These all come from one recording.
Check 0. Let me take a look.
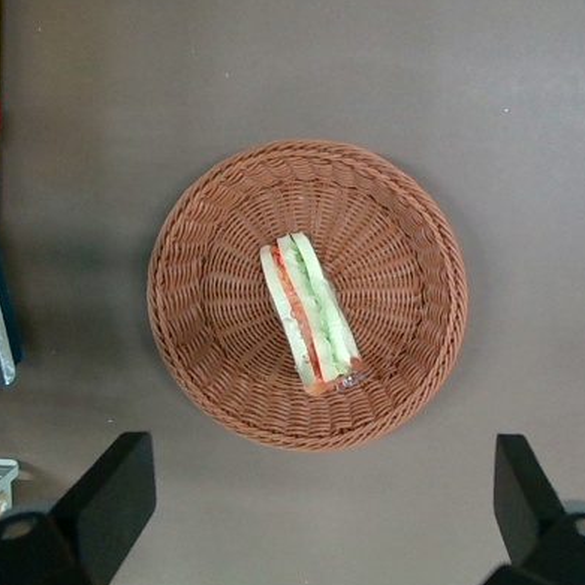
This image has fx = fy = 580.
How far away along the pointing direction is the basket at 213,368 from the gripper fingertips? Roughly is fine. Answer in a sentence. The fingertips would draw level with the basket at 213,368 after a forward move of 15 inches.
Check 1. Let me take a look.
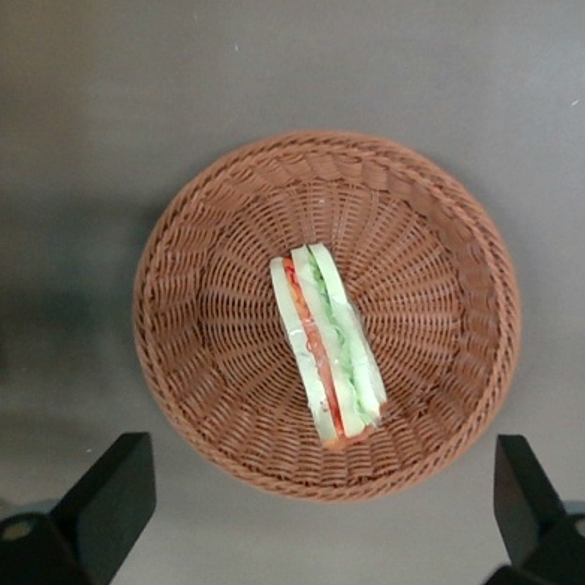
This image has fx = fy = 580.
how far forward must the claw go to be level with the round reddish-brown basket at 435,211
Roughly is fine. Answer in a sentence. The along-axis distance from the fingertips to the round reddish-brown basket at 435,211 works out to 11 inches.
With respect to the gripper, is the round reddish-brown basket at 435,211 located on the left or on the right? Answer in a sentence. To grasp the round reddish-brown basket at 435,211, the jaws have to slide right.
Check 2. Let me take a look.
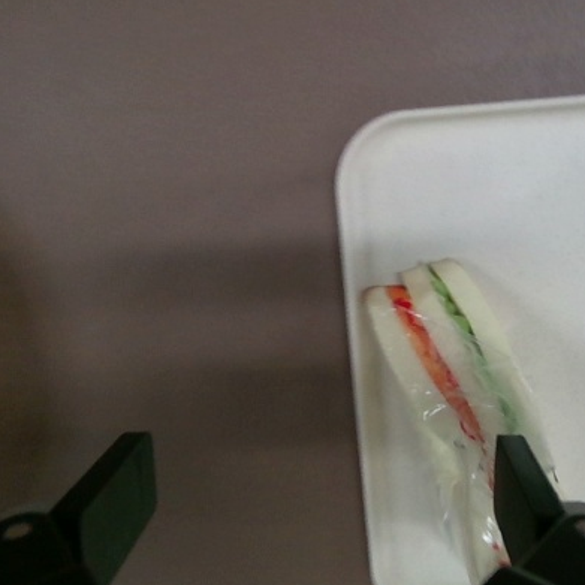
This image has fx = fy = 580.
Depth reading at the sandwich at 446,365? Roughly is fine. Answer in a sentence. Looking through the camera, the sandwich at 446,365 is about 10 inches away.
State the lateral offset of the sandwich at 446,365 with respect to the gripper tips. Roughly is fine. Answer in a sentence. The TCP must translate sideways to align with the sandwich at 446,365, by 2 inches to the right.
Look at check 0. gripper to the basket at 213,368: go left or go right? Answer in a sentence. Aligning the TCP with the basket at 213,368 requires a shift to the left.
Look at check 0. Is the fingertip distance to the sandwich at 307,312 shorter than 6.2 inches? No.
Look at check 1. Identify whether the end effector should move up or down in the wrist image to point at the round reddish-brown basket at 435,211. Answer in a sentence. Aiming the end effector at the round reddish-brown basket at 435,211 requires, in the camera image, a move up.
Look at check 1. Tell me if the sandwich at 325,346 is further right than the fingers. No.
